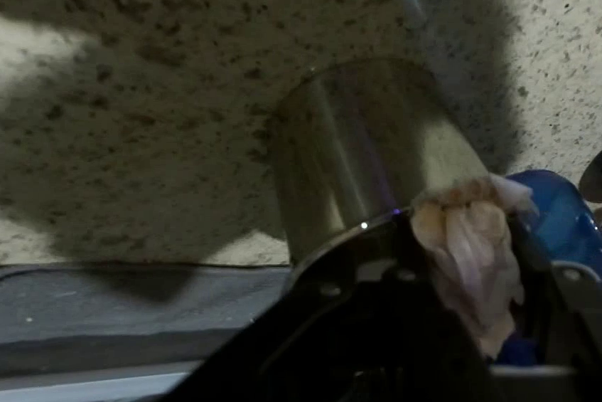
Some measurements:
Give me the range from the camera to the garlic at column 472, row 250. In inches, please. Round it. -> Approx. 6 inches
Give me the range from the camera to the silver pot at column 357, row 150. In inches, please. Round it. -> Approx. 7 inches
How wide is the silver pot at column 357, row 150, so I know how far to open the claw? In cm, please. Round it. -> Approx. 8 centimeters
